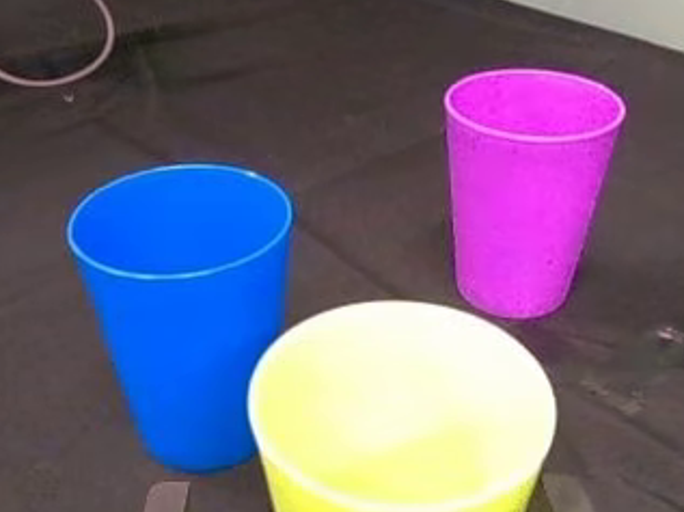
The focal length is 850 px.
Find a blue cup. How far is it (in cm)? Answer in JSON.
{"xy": [180, 245], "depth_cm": 28.0}
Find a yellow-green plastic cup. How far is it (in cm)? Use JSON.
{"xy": [400, 415], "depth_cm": 20.8}
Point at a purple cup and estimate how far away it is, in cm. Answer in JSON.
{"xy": [521, 243], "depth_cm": 30.3}
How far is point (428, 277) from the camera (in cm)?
35.5
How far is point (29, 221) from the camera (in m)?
0.403
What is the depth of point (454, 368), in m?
0.202
